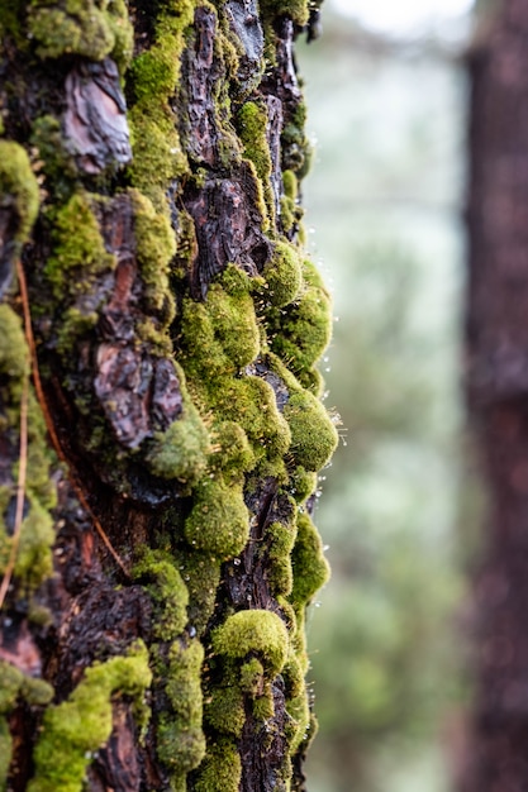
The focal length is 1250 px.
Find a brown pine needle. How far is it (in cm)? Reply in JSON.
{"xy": [50, 419], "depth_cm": 52.7}
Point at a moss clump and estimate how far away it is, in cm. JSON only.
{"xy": [182, 711], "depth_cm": 55.6}
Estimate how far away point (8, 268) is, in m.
0.51
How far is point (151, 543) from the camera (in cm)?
57.3
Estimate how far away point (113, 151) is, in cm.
53.1
